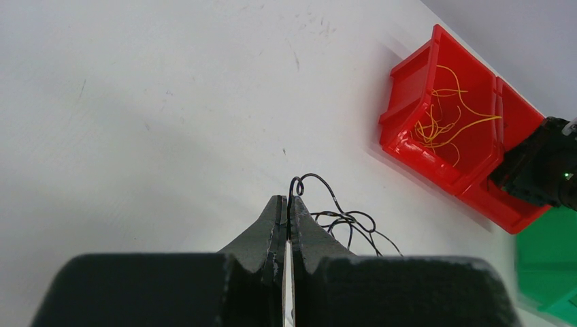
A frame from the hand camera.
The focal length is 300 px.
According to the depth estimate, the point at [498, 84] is 0.395 m from the camera.
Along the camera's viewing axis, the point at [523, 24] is 0.522 m out.
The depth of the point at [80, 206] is 0.215 m.
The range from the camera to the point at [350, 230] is 0.314 m.
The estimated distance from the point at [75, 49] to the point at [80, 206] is 0.135 m.
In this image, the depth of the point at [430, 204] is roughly 0.383 m.
